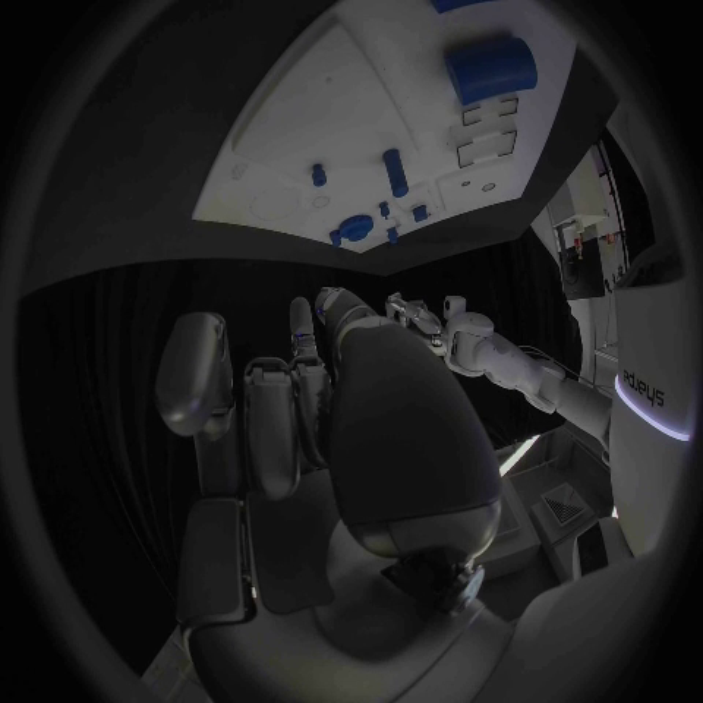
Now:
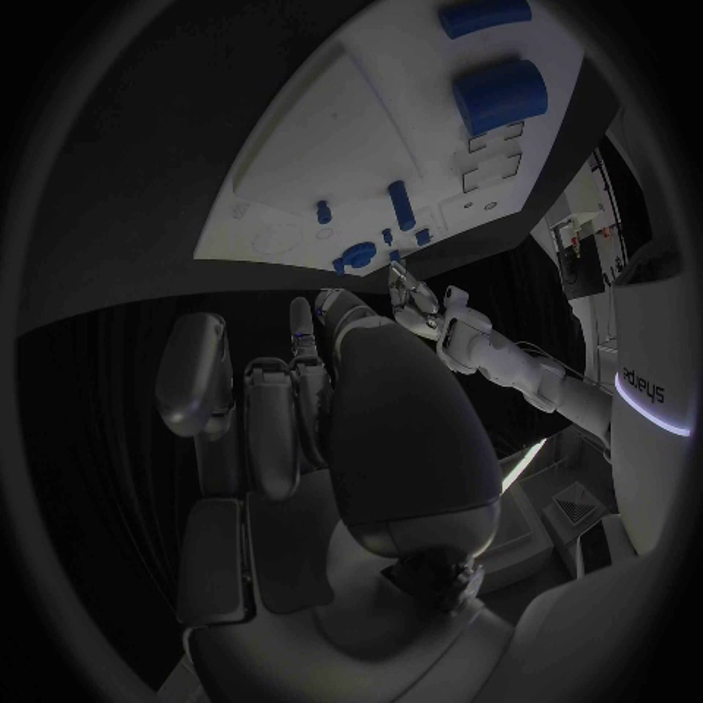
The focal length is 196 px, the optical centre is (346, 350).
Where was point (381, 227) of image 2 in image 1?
[378, 200]
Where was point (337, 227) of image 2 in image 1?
[333, 195]
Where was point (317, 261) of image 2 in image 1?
[314, 231]
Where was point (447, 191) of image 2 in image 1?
[443, 166]
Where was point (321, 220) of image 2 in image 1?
[316, 183]
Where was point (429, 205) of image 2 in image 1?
[426, 180]
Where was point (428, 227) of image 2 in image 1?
[425, 204]
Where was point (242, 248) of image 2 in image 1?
[240, 211]
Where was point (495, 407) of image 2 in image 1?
[489, 399]
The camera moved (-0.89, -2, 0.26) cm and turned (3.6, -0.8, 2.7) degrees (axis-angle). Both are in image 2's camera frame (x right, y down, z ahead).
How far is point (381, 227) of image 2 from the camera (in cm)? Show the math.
Match in image 1: (378, 200)
Lens distortion: too large to triangulate
Estimated depth ≈ 26.4 cm
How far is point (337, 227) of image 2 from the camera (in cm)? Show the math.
Match in image 1: (333, 195)
Lens distortion: too large to triangulate
Estimated depth ≈ 23.8 cm
